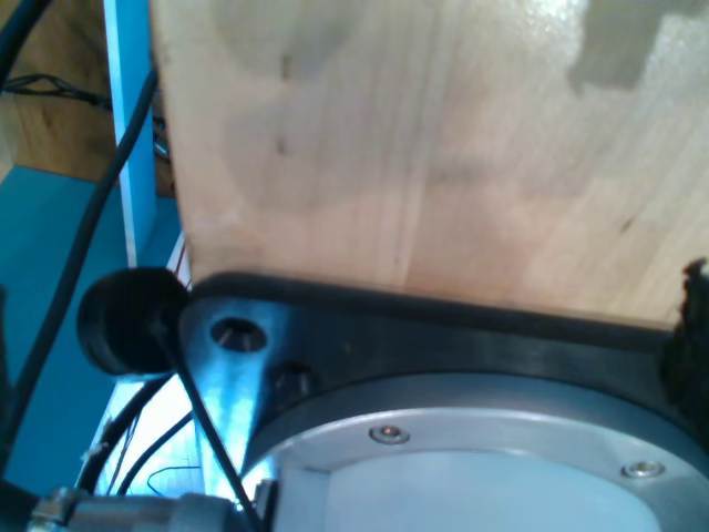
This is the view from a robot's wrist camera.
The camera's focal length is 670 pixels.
**Question:** What's the distance from my viewpoint to the spot at (263,73)?
**Answer:** The range from the camera to the spot at (263,73) is 0.096m.

**Question:** What's the distance from my viewpoint to the spot at (566,346)?
**Answer:** The range from the camera to the spot at (566,346) is 0.127m.

**Question:** What's the distance from my viewpoint to the spot at (485,348)?
**Answer:** The range from the camera to the spot at (485,348) is 0.130m.

**Question:** What's the distance from my viewpoint to the spot at (528,115)?
**Answer:** The range from the camera to the spot at (528,115) is 0.097m.

